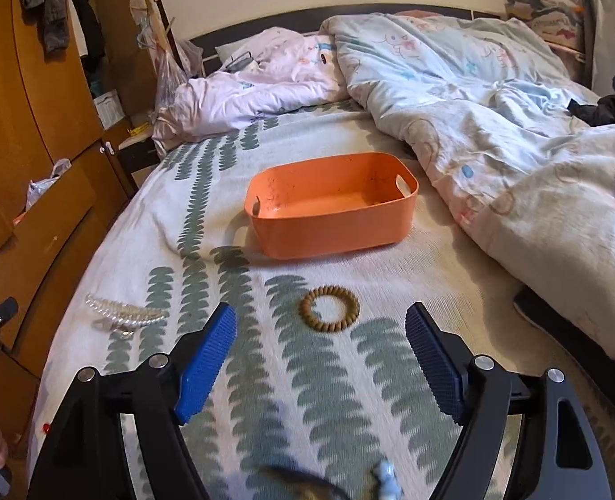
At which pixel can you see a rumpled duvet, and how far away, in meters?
(503, 127), 0.324 meters

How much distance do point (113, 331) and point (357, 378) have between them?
328 millimetres

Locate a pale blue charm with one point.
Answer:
(387,496)

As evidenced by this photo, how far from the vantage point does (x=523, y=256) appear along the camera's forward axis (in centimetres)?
21.0

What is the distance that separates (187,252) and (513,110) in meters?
0.717

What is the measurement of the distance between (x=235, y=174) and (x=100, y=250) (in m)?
0.354

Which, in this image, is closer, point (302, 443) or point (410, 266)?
point (302, 443)

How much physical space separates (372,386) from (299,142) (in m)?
0.567

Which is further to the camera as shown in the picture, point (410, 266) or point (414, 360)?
point (410, 266)

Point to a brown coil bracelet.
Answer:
(330,302)

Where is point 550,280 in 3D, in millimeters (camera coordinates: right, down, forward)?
(222, 32, 180)

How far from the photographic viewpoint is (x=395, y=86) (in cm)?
59.6

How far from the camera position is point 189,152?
768 millimetres

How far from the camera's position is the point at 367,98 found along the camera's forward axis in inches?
25.83

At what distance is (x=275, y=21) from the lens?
1.123 metres

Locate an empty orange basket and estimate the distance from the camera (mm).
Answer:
(333, 235), 293 mm

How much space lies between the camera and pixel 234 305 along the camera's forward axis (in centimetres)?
30.7

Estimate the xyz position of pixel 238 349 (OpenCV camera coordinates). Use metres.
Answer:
(-0.069, 0.100, 0.258)

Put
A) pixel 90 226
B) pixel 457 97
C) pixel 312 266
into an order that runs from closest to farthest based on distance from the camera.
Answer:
pixel 312 266 → pixel 457 97 → pixel 90 226

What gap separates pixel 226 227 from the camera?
16.71 inches

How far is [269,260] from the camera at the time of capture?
1.121ft
